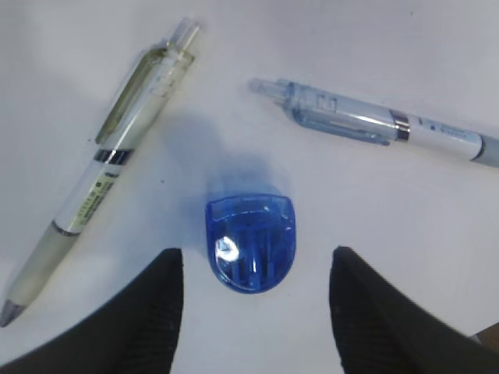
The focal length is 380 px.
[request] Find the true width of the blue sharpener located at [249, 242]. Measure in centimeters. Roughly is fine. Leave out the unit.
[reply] 4
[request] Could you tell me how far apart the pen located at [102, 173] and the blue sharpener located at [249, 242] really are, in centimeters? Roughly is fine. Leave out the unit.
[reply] 6
